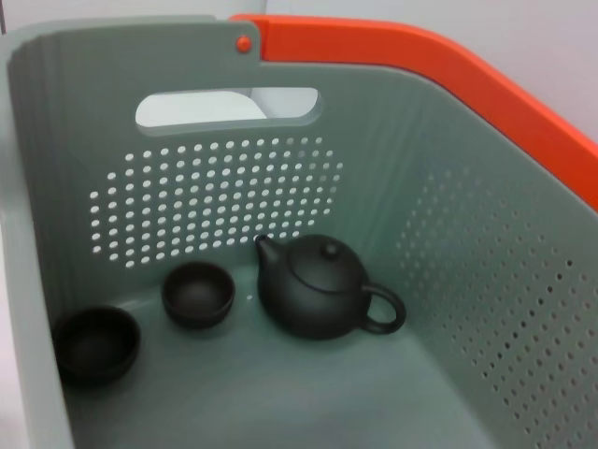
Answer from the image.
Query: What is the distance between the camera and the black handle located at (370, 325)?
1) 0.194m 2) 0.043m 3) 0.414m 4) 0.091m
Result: 3
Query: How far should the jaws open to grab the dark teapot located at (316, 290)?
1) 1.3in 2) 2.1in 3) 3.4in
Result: 3
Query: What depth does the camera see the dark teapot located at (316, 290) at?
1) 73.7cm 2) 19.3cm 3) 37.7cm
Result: 3
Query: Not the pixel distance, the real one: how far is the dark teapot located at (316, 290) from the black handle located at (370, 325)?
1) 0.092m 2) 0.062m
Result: 2
